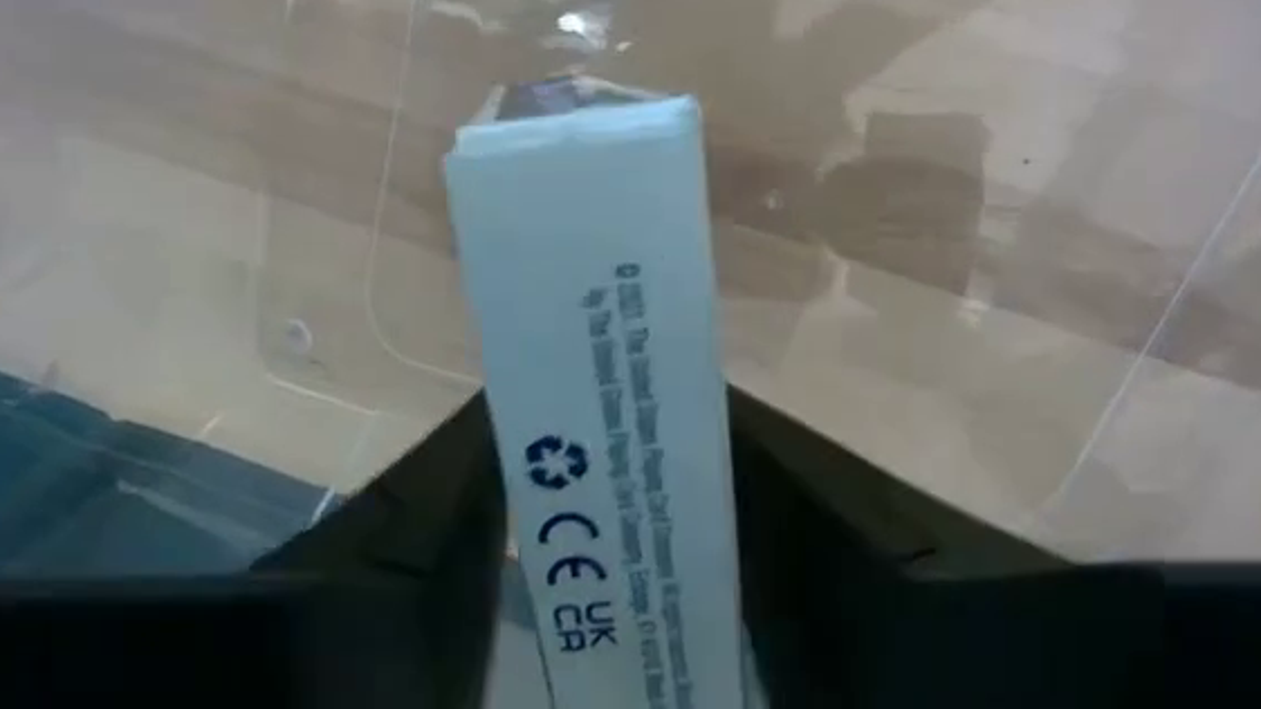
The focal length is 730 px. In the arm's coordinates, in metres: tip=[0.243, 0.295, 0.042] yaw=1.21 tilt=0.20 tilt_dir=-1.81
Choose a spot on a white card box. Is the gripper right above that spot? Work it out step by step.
White card box: at (588, 328)
Where the gripper would land: (621, 425)
Gap right in the picture ≈ -0.001 m
Gap up in the picture ≈ 0.028 m
Picture right, in the arm's axes = (cos(yaw), sin(yaw)) = (cos(1.21), sin(1.21)) = (0.353, 0.936)
Picture up, in the arm's axes = (-sin(yaw), cos(yaw)) = (-0.936, 0.353)
Move = gap right × picture right + gap up × picture up = -0.001 × (0.353, 0.936) + 0.028 × (-0.936, 0.353) = (-0.027, 0.009) m
Target = tip + move = (0.243, 0.295) + (-0.027, 0.009) = (0.216, 0.304) m
Length of the move = √((-0.027)² + 0.009²) = 0.028 m
Lined up (within 0.02 m)? 0.028 ≥ 0.02, so no
